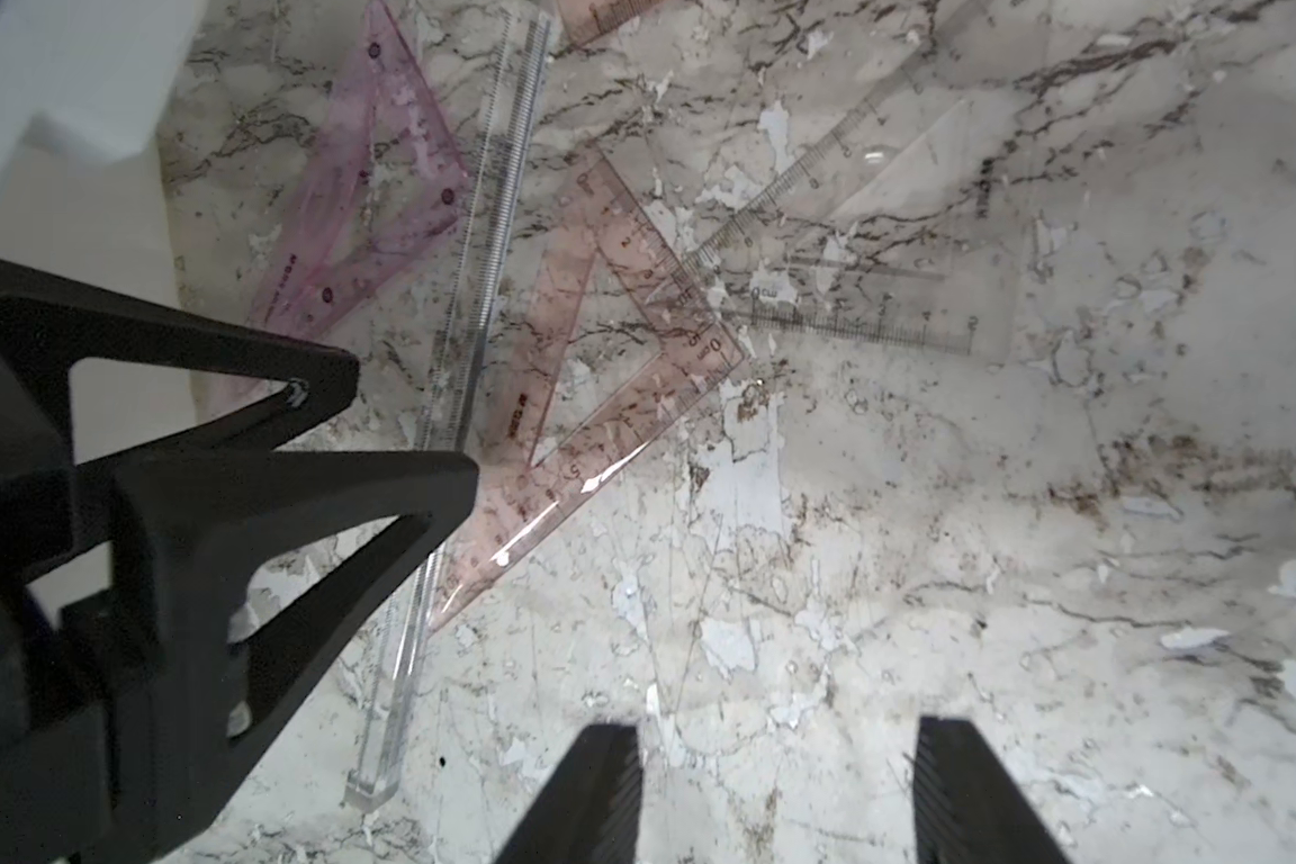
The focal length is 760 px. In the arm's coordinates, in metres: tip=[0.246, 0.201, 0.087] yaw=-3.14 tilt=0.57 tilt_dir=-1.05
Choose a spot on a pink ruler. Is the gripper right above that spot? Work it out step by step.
Pink ruler: at (313, 288)
Going straight down, the gripper lands at: (869, 588)
Gap right in the picture ≈ -0.166 m
Gap up in the picture ≈ 0.067 m
Picture right, in the arm's axes = (cos(yaw), sin(yaw)) = (cos(-3.14), sin(-3.14)) = (-1.000, -0.002)
Picture up, in the arm's axes = (-sin(yaw), cos(yaw)) = (0.002, -1.000)
Move = gap right × picture right + gap up × picture up = -0.166 × (-1.000, -0.002) + 0.067 × (0.002, -1.000) = (0.166, -0.067) m
Target = tip + move = (0.246, 0.201) + (0.166, -0.067) = (0.412, 0.134) m
Distance to move = √(0.166² + (-0.067)²) = 0.179 m
Lined up (within 0.02 m)? 0.179 ≥ 0.02, so no
